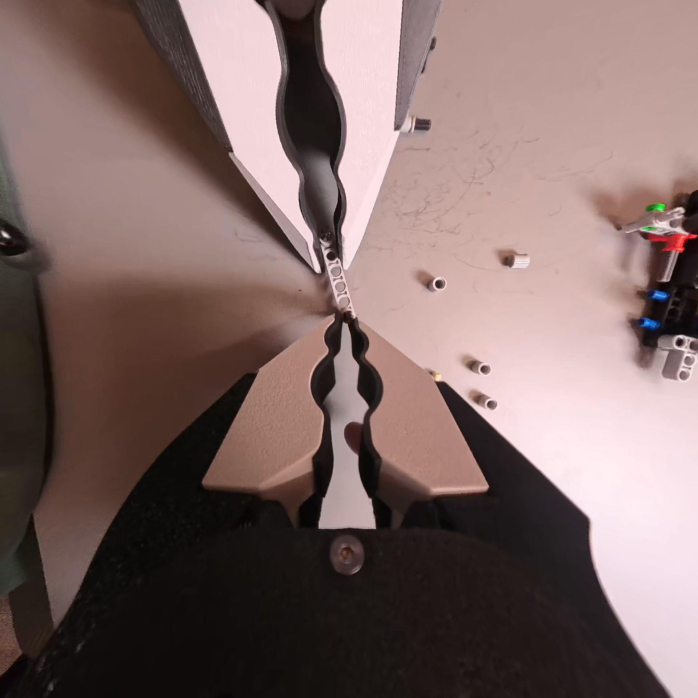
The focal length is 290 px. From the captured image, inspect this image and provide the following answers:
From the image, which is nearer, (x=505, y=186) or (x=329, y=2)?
(x=329, y=2)

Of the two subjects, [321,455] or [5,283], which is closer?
[321,455]

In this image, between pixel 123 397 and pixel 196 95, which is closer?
pixel 196 95

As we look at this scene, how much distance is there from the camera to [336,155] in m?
0.11

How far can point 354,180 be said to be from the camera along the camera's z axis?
0.385 feet

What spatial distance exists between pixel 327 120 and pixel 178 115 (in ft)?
0.25

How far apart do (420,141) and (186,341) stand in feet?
0.55

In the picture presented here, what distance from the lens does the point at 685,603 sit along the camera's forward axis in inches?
7.16

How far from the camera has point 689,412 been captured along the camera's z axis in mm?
174

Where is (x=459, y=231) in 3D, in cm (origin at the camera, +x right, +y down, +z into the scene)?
(6.1, -6.5, 16.2)

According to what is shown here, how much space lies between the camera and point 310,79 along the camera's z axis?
0.503 ft

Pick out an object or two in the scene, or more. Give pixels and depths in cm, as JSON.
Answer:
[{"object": "black lego model", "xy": [672, 298], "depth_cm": 15.9}]

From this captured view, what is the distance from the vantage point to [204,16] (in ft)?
0.28

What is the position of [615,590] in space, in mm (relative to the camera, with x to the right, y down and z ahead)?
(163, 148, 180)

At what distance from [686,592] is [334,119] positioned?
0.35m

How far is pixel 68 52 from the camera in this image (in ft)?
0.49

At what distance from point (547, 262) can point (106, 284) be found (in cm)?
24.1

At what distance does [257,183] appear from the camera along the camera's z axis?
11.7 centimetres
